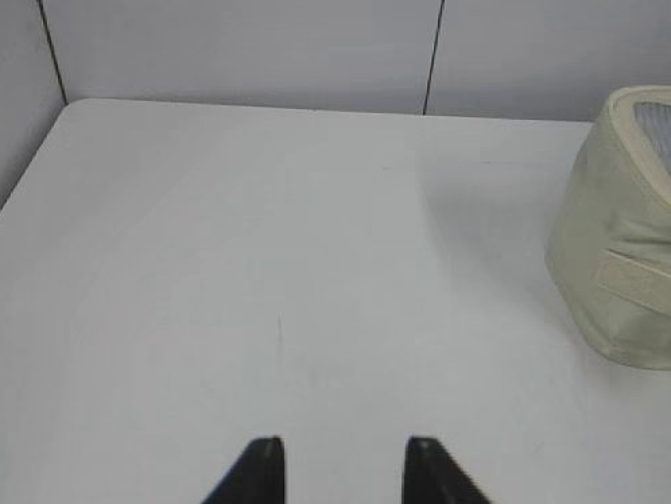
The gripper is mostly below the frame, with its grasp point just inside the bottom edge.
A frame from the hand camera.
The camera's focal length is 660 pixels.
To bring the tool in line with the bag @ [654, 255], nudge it right.
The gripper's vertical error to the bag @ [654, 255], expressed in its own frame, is 40 mm down.
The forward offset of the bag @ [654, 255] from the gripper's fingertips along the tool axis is 286 mm.
